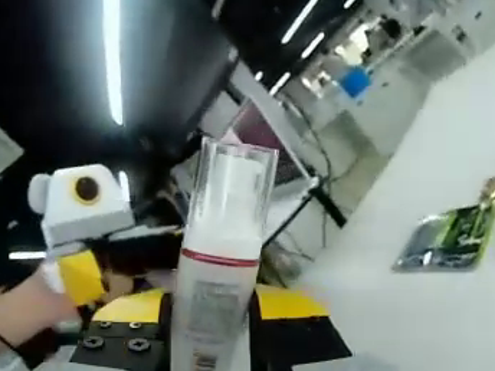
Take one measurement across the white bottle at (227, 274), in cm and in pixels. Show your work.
Physical size ≈ 2.6 cm
Opposite edges: (179, 265), (256, 280)
Size in pixels = √((256 - 179)² + (280 - 265)²) = 78 px
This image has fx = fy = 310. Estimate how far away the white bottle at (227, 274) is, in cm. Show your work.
Depth = focal length · physical size / size in pixels = 310 · 2.6 / 78 = 10.3 cm
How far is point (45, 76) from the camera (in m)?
2.49
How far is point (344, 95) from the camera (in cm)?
302.3
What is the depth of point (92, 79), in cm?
283.4
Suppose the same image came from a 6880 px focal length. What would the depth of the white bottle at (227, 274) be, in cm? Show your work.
Depth = focal length · physical size / size in pixels = 6880 · 2.6 / 78 = 229.3 cm
